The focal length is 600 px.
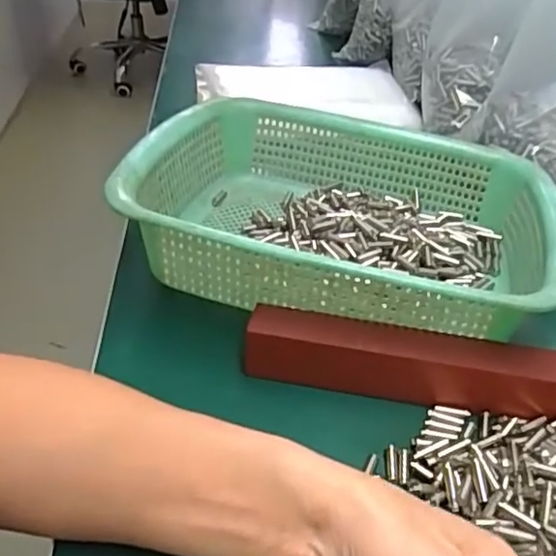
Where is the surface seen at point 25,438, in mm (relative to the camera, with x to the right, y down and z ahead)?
(-108, 68, 285)

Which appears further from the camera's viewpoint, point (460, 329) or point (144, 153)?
point (144, 153)

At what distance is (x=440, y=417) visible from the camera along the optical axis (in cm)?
35.5

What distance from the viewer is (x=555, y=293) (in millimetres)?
332

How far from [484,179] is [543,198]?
0.072 metres

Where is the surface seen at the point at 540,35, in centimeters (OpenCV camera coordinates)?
(23.6, -21.9, 50.2)

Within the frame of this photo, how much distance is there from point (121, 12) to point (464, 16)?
227.2 cm

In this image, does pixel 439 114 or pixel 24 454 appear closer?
pixel 24 454

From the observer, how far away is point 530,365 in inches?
13.55

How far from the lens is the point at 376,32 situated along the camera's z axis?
81.4cm

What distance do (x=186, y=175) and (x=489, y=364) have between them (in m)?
0.270

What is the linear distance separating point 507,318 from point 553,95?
266 millimetres

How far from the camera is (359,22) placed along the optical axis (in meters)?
0.828

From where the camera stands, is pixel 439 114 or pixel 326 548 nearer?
pixel 326 548

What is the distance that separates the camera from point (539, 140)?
505 mm

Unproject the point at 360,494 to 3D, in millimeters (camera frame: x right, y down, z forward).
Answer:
(32, 81, 236)

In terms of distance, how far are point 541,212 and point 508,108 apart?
0.161m

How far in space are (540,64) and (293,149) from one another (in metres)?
0.242

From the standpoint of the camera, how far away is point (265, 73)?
71.2 centimetres

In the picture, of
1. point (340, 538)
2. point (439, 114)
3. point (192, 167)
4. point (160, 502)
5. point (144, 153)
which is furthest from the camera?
point (439, 114)

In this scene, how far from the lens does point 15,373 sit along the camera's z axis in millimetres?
317

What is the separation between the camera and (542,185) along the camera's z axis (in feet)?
1.455

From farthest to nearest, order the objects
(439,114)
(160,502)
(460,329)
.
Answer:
(439,114) > (460,329) > (160,502)
